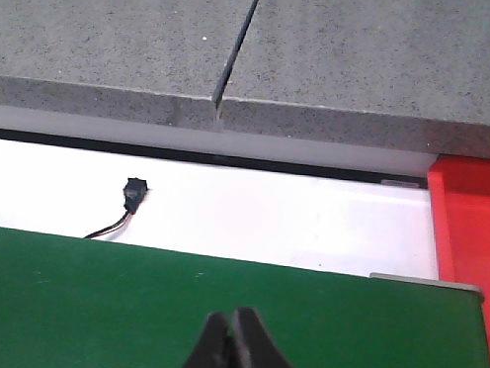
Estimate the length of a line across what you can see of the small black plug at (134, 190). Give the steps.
True span ≈ 3.5 cm
Edges: (126, 209), (140, 179)
Span in pixels = √((140 − 126)² + (209 − 179)²) = 33 px
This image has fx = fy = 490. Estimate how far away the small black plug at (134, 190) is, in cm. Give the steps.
Depth = focal length × true span ÷ span in pixels = 490 × 3.5 ÷ 33 = 52.0 cm
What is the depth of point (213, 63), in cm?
51.2
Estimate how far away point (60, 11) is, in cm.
59.7
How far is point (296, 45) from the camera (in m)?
0.534
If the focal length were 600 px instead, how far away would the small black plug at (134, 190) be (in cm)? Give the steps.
Depth = focal length × true span ÷ span in pixels = 600 × 3.5 ÷ 33 = 63.6 cm
